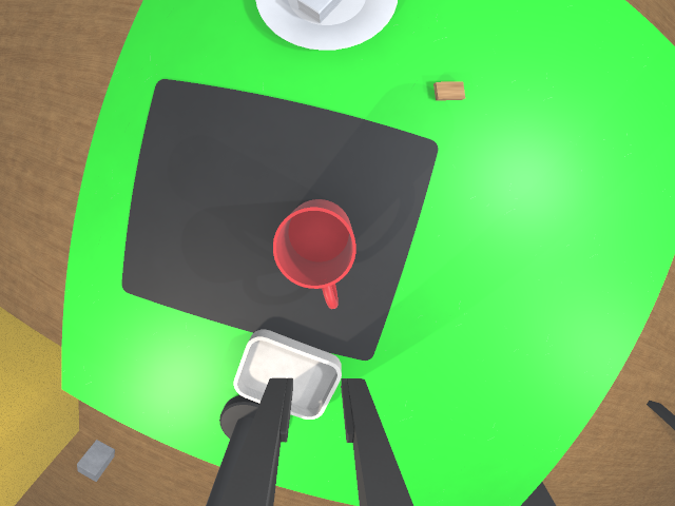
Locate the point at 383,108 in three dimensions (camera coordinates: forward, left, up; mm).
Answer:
(394, -54, 166)

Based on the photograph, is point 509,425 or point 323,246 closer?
point 323,246

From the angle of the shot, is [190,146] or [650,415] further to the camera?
[650,415]

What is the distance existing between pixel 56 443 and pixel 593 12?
244.6 centimetres

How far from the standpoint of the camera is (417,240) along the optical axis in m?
0.43

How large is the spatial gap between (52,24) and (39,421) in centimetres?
184.3

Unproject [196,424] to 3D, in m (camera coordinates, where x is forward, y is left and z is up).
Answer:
(0.490, 0.215, -0.266)

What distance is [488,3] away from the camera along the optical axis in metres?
0.36

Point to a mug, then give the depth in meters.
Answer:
[315, 247], 0.424 meters

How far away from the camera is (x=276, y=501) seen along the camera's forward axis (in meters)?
1.63

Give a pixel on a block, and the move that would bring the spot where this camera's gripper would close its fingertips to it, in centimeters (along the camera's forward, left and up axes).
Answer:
(449, 91), offset (24.9, -13.8, 23.4)

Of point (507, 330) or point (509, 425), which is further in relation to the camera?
point (509, 425)

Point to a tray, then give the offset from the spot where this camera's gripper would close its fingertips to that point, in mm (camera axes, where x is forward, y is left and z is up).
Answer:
(286, 364), offset (330, 59, -98)

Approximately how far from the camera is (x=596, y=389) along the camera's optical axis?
487mm

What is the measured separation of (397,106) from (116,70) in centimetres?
36.6

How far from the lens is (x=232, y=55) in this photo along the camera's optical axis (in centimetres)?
37.7

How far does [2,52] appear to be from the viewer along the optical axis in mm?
1087

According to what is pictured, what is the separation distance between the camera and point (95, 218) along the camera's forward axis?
1.375 ft

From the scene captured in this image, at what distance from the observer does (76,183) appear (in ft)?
4.13

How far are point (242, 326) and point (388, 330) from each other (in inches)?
7.40
